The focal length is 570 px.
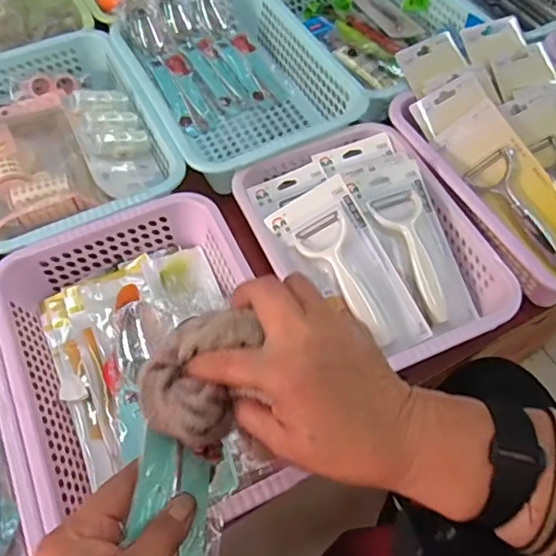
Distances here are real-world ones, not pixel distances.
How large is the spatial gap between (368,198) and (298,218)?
3.18 inches

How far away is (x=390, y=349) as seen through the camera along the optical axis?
589 mm

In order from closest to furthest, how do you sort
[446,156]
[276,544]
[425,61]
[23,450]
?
[23,450] → [446,156] → [425,61] → [276,544]

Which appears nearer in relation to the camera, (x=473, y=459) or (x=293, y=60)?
(x=473, y=459)

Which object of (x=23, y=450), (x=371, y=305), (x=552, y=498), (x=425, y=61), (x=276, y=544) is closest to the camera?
(x=552, y=498)

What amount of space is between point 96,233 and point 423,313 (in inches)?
14.52

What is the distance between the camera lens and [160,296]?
628 mm

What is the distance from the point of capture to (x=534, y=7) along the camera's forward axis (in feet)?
3.078

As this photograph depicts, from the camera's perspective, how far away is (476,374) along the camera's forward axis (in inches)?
24.84

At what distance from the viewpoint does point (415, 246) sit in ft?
2.001

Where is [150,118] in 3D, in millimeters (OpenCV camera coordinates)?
(-159, -198, 713)

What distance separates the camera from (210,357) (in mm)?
351

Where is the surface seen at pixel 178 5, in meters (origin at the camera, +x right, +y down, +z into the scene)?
(-0.142, -0.390, 0.819)

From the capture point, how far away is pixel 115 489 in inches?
12.68

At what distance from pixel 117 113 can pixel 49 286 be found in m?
0.244

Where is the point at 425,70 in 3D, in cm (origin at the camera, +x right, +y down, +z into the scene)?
(20.2, -28.3, 78.4)

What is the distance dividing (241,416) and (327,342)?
7.4 cm

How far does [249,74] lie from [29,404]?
54.5 cm

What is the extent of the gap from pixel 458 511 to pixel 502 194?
43.6 cm

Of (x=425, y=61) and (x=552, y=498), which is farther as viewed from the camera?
(x=425, y=61)

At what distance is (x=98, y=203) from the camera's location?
662mm

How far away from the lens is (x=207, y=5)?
2.731 feet
